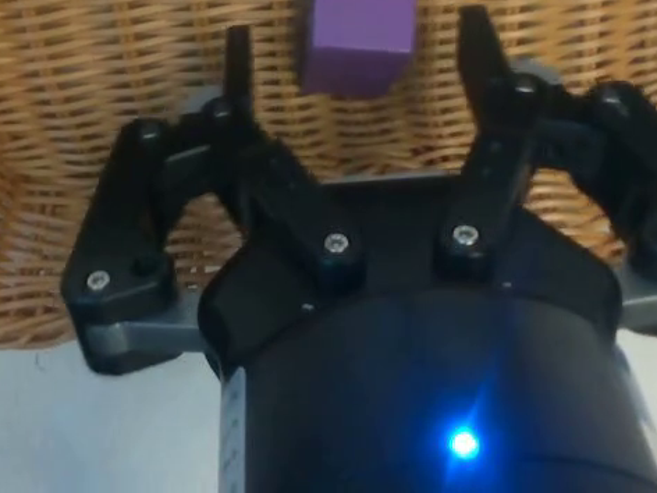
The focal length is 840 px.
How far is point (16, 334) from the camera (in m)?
0.291
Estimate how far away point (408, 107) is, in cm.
29.6
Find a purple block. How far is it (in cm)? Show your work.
Location: (361, 3)
Endpoints: (308, 5), (417, 10)
Size in pixels = √((417 − 308)² + (10 − 5)²) = 109 px
Real size ≈ 3.2 cm
Depth = focal length × real size ÷ size in pixels = 840 × 3.2 ÷ 109 = 24.7 cm
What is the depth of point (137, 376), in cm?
38.2
